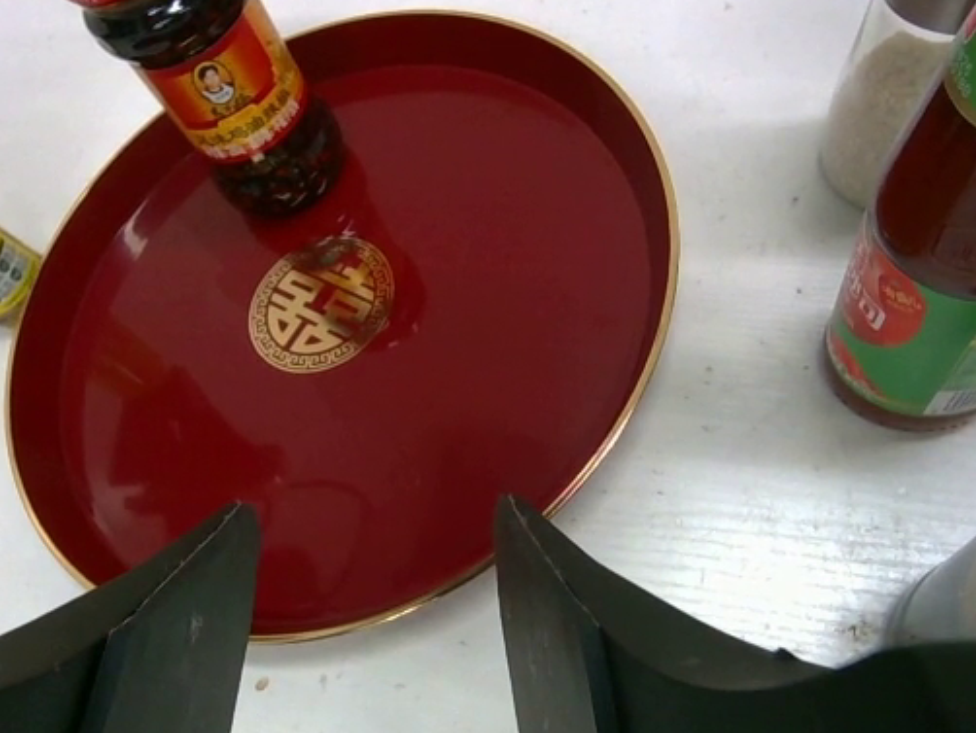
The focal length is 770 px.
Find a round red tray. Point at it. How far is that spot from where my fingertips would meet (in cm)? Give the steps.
Where the fingertips would meet: at (374, 516), depth: about 14.9 cm
Round red tray: at (553, 333), depth: about 29.6 cm
Forward = object depth - fingertip depth = 29.6 - 14.9 = 14.7 cm
Right of the fingertips: about 6.4 cm
Down from the fingertips: about -5.2 cm
Straight-line distance = sqrt(forward^2 + right^2 + down^2) = sqrt(14.7^2 + 6.4^2 + (-5.2)^2) = 16.9 cm
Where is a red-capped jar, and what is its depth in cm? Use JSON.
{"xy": [212, 80], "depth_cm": 29.6}
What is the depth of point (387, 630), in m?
0.275
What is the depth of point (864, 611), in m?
0.229
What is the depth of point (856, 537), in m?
0.238
